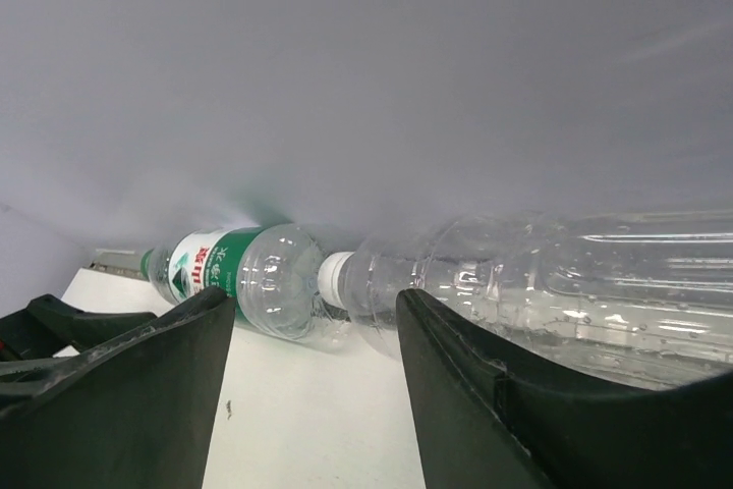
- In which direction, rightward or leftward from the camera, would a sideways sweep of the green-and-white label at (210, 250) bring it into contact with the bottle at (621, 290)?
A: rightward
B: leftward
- A: rightward
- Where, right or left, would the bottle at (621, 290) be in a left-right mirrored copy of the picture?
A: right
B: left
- B: left
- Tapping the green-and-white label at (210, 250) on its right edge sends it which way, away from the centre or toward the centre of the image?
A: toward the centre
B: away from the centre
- B: away from the centre
